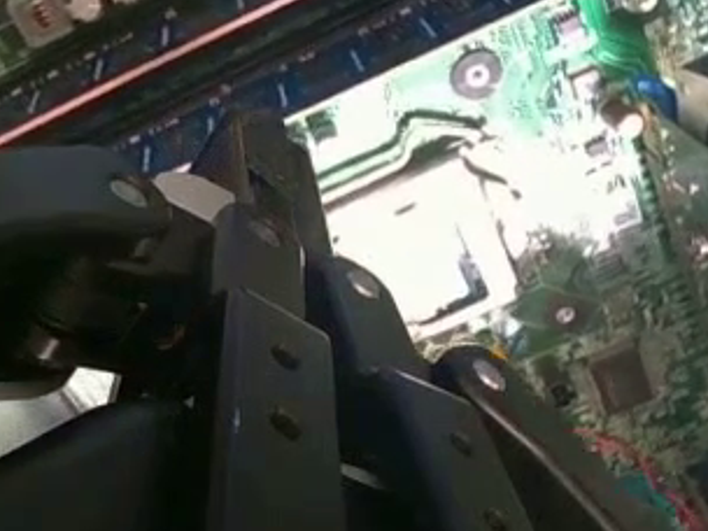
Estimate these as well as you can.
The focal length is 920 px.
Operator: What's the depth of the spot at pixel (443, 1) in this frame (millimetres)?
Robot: 184 millimetres
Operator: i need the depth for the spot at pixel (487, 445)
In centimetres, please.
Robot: 9.8 centimetres
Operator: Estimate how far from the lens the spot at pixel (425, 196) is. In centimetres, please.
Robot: 22.5 centimetres
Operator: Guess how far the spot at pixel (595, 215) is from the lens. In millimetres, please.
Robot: 241 millimetres
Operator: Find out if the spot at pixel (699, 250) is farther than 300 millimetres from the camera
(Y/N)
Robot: N
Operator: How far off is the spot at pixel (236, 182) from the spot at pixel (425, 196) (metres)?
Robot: 0.097 metres
